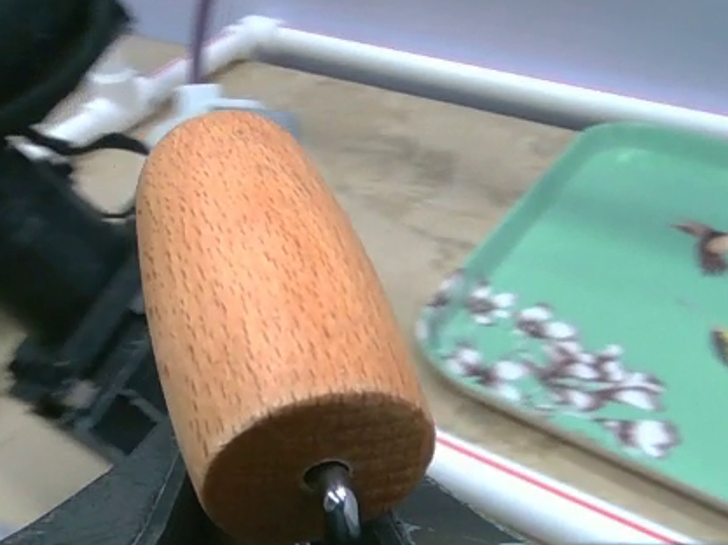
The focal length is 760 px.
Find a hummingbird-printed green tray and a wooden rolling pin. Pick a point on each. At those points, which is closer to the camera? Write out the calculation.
Hummingbird-printed green tray: pixel (723, 306), depth ≈ 41.4 cm
Wooden rolling pin: pixel (276, 336), depth ≈ 8.1 cm
Comparison: 8.1 < 41.4
Answer: wooden rolling pin
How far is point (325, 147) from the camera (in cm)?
59.2
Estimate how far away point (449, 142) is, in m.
0.585
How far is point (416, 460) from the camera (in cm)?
8.3
